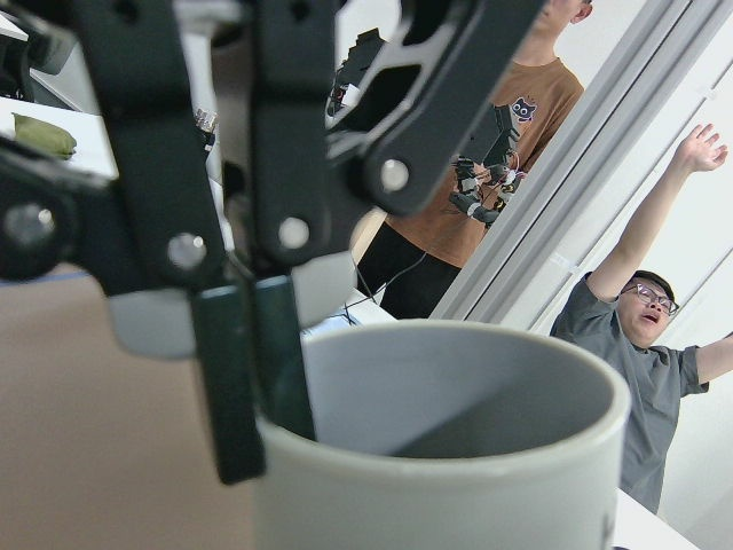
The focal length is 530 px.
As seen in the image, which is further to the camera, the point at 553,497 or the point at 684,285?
the point at 684,285

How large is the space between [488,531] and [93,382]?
1.662ft

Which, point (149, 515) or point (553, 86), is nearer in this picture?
point (149, 515)

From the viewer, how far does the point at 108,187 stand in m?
0.084

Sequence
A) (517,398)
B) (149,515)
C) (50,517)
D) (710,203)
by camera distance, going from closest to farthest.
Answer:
(517,398) < (50,517) < (149,515) < (710,203)

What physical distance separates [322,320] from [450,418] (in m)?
0.078

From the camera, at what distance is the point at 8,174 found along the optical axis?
7.5 centimetres

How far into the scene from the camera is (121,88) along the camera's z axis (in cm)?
7.6

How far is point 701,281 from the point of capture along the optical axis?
6.974ft

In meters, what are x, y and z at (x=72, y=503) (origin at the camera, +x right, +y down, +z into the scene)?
(-0.222, 0.173, 0.397)

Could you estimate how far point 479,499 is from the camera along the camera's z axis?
9.3cm

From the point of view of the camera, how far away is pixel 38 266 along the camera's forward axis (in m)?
0.080

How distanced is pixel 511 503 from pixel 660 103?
449mm

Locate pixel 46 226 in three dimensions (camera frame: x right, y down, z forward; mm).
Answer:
(-48, -7, 79)

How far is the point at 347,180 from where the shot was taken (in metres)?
0.101

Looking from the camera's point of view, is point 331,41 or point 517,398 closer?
point 331,41

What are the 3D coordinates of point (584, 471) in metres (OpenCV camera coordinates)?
(0.042, 0.038, 0.101)

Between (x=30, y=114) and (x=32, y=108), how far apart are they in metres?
0.053

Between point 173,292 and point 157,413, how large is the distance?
478 millimetres

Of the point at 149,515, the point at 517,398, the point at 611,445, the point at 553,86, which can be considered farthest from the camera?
the point at 553,86

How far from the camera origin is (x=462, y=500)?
0.093 metres

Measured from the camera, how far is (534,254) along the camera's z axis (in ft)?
1.618

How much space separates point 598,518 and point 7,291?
616mm
